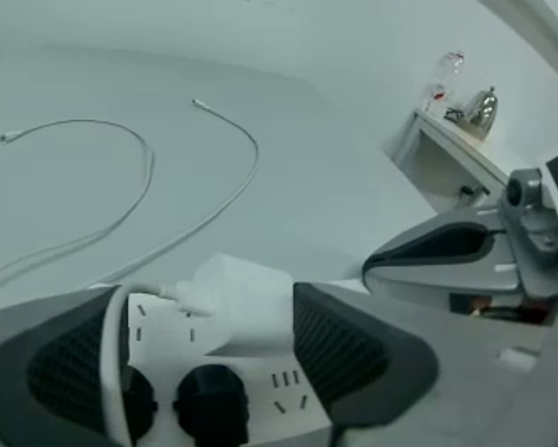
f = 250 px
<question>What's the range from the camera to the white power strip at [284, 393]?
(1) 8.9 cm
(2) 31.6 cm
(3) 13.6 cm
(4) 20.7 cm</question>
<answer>3</answer>
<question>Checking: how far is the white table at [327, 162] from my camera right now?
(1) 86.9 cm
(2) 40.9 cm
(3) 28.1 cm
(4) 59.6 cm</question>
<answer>2</answer>
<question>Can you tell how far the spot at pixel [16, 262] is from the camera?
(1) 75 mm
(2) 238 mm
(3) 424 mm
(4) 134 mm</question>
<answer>4</answer>
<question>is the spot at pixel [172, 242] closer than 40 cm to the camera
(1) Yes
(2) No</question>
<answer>1</answer>
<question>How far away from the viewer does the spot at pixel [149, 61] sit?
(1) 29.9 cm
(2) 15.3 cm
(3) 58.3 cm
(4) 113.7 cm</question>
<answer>3</answer>
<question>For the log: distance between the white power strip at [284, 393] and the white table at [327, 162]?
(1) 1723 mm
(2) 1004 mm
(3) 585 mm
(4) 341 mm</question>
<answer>4</answer>
